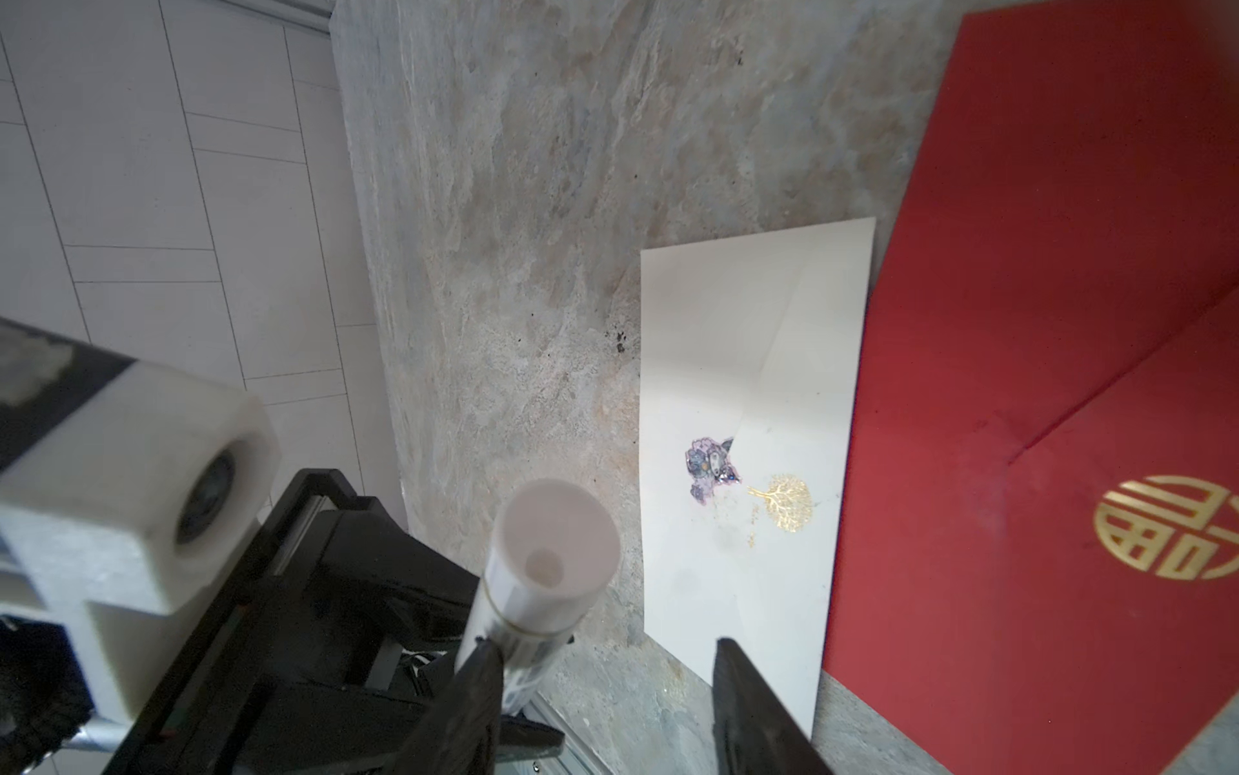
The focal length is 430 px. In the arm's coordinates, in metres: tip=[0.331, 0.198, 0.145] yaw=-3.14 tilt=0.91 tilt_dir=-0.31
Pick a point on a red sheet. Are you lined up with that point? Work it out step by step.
Red sheet: at (1047, 383)
Where the gripper would land if it went straight down: (835, 504)
Gap right in the picture ≈ 0.051 m
Gap up in the picture ≈ 0.052 m
Picture right, in the arm's axes = (cos(yaw), sin(yaw)) = (cos(-3.14), sin(-3.14)) = (-1.000, -0.002)
Picture up, in the arm's axes = (-sin(yaw), cos(yaw)) = (0.002, -1.000)
Move = gap right * picture right + gap up * picture up = 0.051 * (-1.000, -0.002) + 0.052 * (0.002, -1.000) = (-0.051, -0.052) m
New position = tip + move = (0.331, 0.198) + (-0.051, -0.052) = (0.280, 0.146) m
Length of the move = sqrt((-0.051)^2 + (-0.052)^2) = 0.073 m
Lined up (within 0.02 m)? 0.073 >= 0.02, so no
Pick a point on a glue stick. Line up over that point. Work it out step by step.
Glue stick: at (526, 585)
Where the gripper would land if it went straight down: (835, 504)
Gap right in the picture ≈ 0.000 m
Gap up in the picture ≈ 0.025 m, after correcting for the viewing angle (in raw pixels, the point is below the landing spot)
Picture right, in the arm's axes = (cos(yaw), sin(yaw)) = (cos(-3.14), sin(-3.14)) = (-1.000, -0.002)
Picture up, in the arm's axes = (-sin(yaw), cos(yaw)) = (0.002, -1.000)
Move = gap right * picture right + gap up * picture up = 0.000 * (-1.000, -0.002) + 0.025 * (0.002, -1.000) = (0.000, -0.025) m
New position = tip + move = (0.331, 0.198) + (0.000, -0.025) = (0.331, 0.173) m
Length of the move = sqrt(0.000^2 + (-0.025)^2) = 0.025 m
Lined up to begin with (within 0.02 m)? 0.025 >= 0.02, so no
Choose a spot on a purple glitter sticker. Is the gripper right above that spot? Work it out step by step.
Purple glitter sticker: at (712, 469)
Where the gripper would land if it went straight down: (835, 504)
Gap right in the picture ≈ -0.059 m
Gap up in the picture ≈ -0.003 m
Picture right, in the arm's axes = (cos(yaw), sin(yaw)) = (cos(-3.14), sin(-3.14)) = (-1.000, -0.002)
Picture up, in the arm's axes = (-sin(yaw), cos(yaw)) = (0.002, -1.000)
Move = gap right * picture right + gap up * picture up = -0.059 * (-1.000, -0.002) + (-0.003) * (0.002, -1.000) = (0.059, 0.003) m
New position = tip + move = (0.331, 0.198) + (0.059, 0.003) = (0.390, 0.201) m
Length of the move = sqrt(0.059^2 + 0.003^2) = 0.059 m
Lined up (within 0.02 m)? 0.059 >= 0.02, so no
